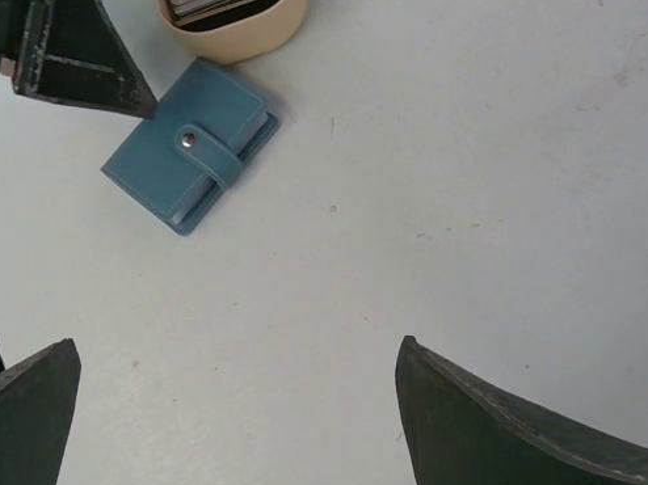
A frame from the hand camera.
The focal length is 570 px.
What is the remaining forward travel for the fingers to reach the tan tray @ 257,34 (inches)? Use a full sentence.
In the gripper's forward direction, the gap from the tips to the tan tray @ 257,34 measures 11.5 inches.
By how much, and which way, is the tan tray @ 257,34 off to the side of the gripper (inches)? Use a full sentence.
In the left-right direction, the tan tray @ 257,34 is displaced from the claw by 0.5 inches to the right.
